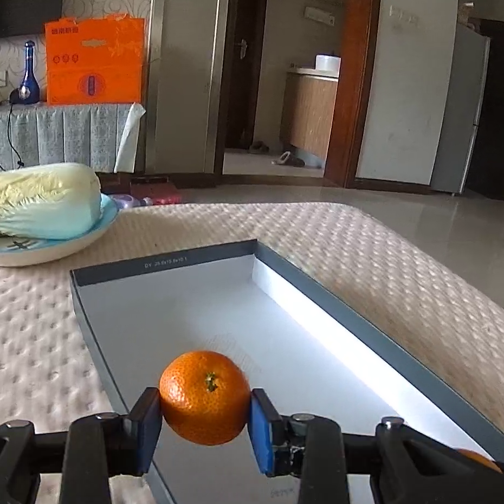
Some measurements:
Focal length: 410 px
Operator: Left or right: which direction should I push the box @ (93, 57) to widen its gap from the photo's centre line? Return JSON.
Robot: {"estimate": "left"}
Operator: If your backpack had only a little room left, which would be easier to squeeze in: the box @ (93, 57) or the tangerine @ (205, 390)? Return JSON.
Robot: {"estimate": "the tangerine"}
